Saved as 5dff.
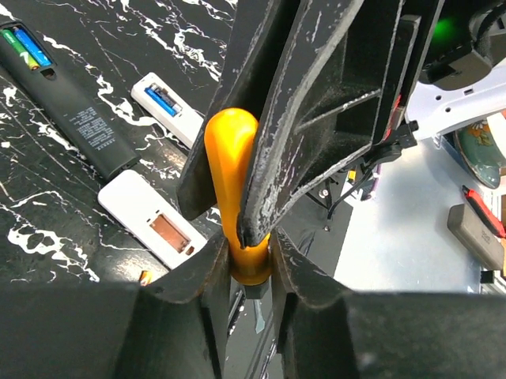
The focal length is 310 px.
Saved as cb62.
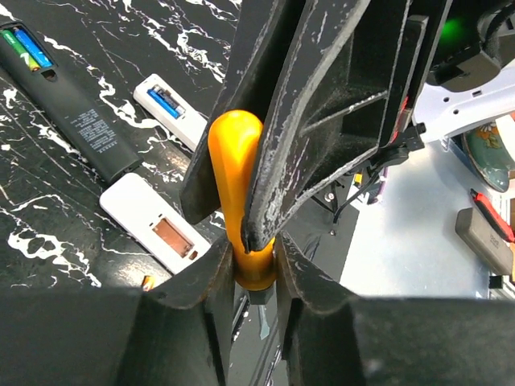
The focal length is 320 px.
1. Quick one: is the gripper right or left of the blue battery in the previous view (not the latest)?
right
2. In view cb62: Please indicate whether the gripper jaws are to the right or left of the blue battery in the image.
right
